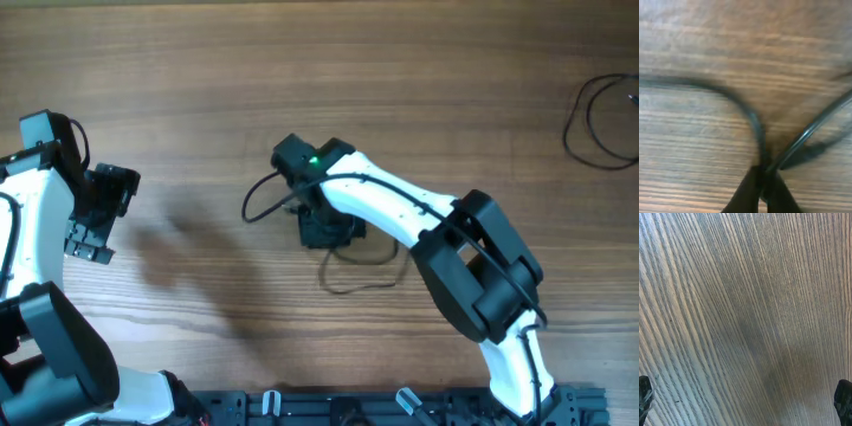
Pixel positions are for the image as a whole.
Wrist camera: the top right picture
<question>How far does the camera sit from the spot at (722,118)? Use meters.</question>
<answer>0.080 m</answer>
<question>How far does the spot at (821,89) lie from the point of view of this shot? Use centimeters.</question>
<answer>7.0 cm</answer>
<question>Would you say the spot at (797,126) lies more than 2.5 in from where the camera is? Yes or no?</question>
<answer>Yes</answer>
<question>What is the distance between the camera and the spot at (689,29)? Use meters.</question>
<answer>0.063 m</answer>
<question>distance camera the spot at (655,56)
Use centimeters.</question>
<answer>6.9 cm</answer>
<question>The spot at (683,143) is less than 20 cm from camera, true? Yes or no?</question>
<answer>Yes</answer>
